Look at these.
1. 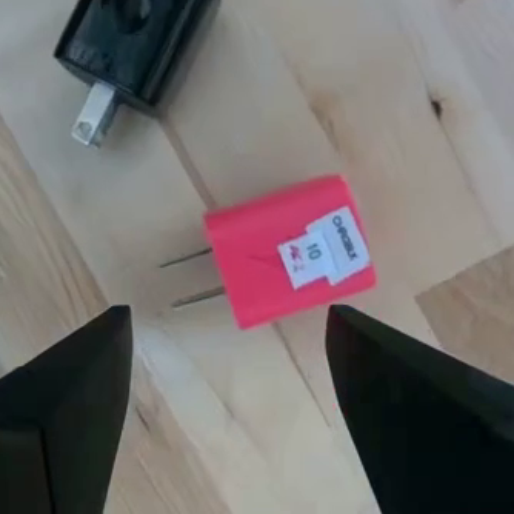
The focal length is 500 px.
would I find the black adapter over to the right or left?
left

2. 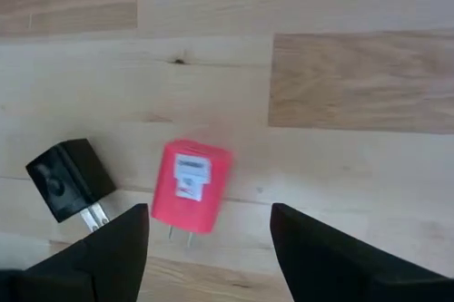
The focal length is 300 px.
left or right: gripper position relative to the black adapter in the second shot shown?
right

